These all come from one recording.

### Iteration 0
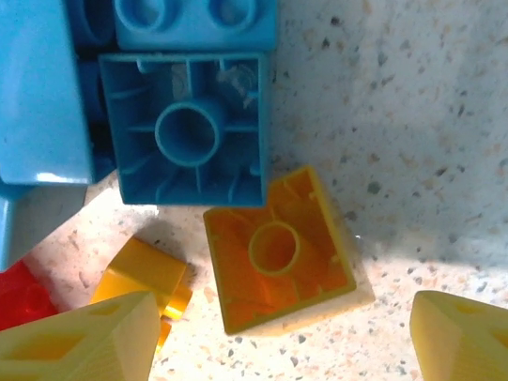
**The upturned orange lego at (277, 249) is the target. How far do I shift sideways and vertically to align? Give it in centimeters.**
0.2 left / 1.4 up


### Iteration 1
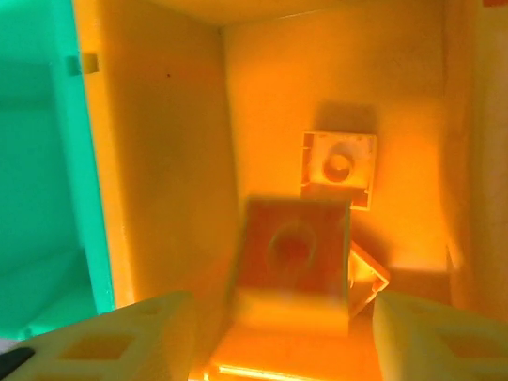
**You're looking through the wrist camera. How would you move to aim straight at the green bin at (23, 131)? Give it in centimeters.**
14.7 left / 0.2 up

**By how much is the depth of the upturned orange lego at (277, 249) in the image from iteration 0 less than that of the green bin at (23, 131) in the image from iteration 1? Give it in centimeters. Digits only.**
11.4

